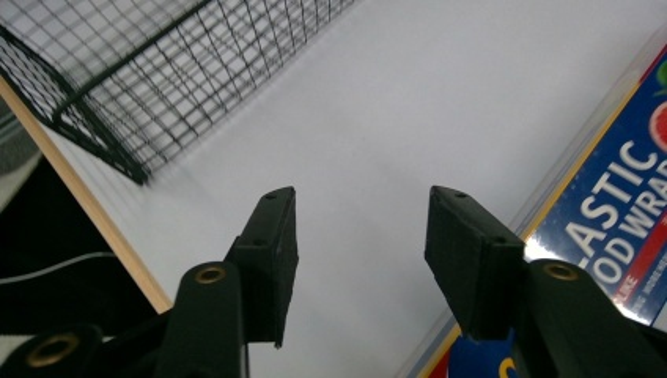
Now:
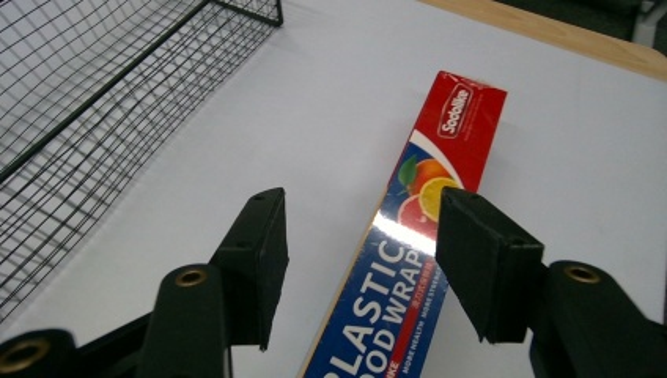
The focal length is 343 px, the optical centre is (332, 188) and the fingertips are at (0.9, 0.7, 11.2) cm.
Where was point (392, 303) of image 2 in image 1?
[633, 214]
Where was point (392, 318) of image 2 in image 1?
[633, 230]
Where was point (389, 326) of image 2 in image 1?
[628, 237]
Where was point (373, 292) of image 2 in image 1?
[609, 195]
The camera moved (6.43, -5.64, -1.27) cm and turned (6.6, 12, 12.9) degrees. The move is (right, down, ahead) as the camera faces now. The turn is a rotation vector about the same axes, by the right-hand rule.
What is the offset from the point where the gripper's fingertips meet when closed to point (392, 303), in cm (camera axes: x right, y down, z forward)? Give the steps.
Same point in image 1: (633, 214)
Lens distortion: small
Without the rotation = (633, 214) rotated by (-6.6, -12, -12.9) degrees = (528, 196)
Shift in x = 528 - 392 = 136 px
Pixels from centre = 528 - 332 = 196 px
Depth = (focal length * move right - pixels from centre * move ahead) / shift = (343 * 6.43 - 196 * (-1.27)) / 136 = (2205.49 - (-248.92)) / 136 = 2454.41 / 136 = 18.0 cm
Right of the camera = (x - centre x) * depth / focal length = (392 - 332) * 18.0 / 343 = 3.1 cm
Down from the camera = (y - centre y) * depth / focal length = (303 - 188) * 18.0 / 343 = 6.0 cm
From the fingertips = (right, down, depth) - fingertips = (3.1, 6.0, 18.0) - (0.9, 0.7, 11.2) = (2.2, 5.3, 6.8) cm
Between the fingers? no
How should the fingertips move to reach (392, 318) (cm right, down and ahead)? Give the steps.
Same point in image 1: (633, 230)
Lens distortion: small
Without the rotation = (633, 230) rotated by (-6.6, -12, -12.9) degrees = (532, 209)
Shift in x = 532 - 392 = 140 px
Pixels from centre = 532 - 332 = 200 px
Depth = (focal length * move right - pixels from centre * move ahead) / shift = (343 * 6.43 - 200 * (-1.27)) / 140 = (2205.49 - (-254)) / 140 = 2459.49 / 140 = 17.6 cm
Right of the camera = (x - centre x) * depth / focal length = (392 - 332) * 17.6 / 343 = 3.1 cm
Down from the camera = (y - centre y) * depth / focal length = (318 - 188) * 17.6 / 343 = 6.7 cm
From the fingertips = (right, down, depth) - fingertips = (3.1, 6.7, 17.6) - (0.9, 0.7, 11.2) = (2.2, 6.0, 6.4) cm
Between the fingers? no
